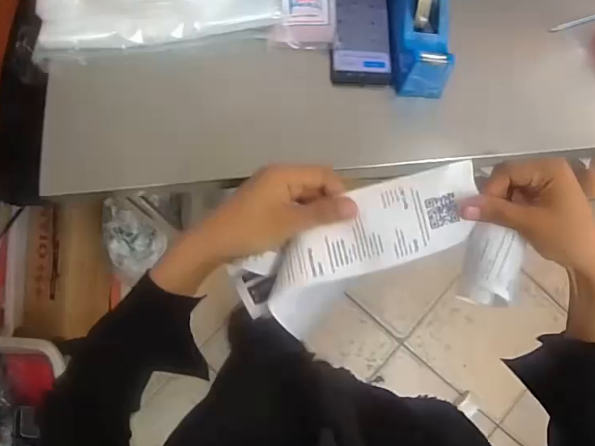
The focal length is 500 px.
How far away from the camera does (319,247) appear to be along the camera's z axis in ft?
1.10

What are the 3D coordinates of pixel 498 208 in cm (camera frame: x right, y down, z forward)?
(12.8, -0.8, 30.1)

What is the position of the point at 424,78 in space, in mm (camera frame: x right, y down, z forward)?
(145, -163, 537)

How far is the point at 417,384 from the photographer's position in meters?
1.29

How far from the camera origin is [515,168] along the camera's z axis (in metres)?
0.31

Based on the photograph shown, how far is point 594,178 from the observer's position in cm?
254.7

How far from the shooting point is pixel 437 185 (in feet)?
1.04

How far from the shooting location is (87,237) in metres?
1.06

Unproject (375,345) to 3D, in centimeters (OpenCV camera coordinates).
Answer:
(21.1, 33.4, 131.5)

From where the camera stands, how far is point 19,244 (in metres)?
1.01

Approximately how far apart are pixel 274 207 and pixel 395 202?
79 millimetres

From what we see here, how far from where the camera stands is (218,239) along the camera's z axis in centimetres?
32.3

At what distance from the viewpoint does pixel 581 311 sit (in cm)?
31.8
